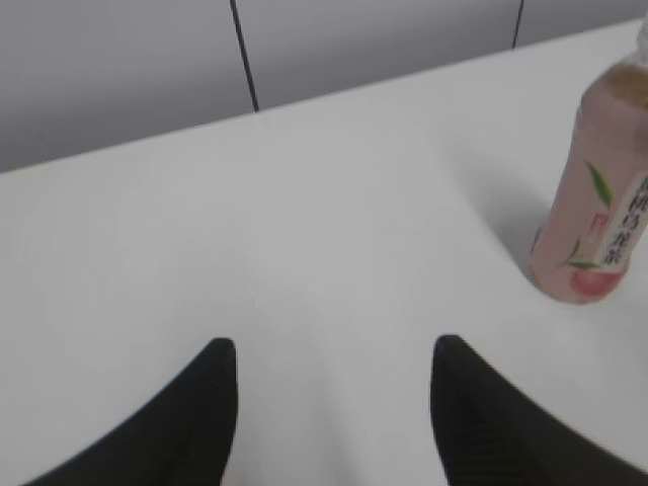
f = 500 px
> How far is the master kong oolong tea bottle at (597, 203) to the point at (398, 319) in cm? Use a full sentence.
Taking depth into account, the master kong oolong tea bottle at (597, 203) and the point at (398, 319) are 15.5 centimeters apart.
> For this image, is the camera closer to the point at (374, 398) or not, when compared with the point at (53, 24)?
Yep.
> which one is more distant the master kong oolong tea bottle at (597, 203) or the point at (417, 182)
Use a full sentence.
Of the master kong oolong tea bottle at (597, 203) and the point at (417, 182), the camera is farther from the point at (417, 182).
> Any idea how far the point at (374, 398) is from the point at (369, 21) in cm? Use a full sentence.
The point at (374, 398) and the point at (369, 21) sit about 49.3 centimeters from each other.
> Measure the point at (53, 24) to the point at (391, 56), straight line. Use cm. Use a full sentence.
Measured point to point, the point at (53, 24) and the point at (391, 56) are 41.2 centimeters apart.
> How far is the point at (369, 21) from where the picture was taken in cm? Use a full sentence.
In this image, the depth of the point at (369, 21) is roughly 64.7 centimeters.
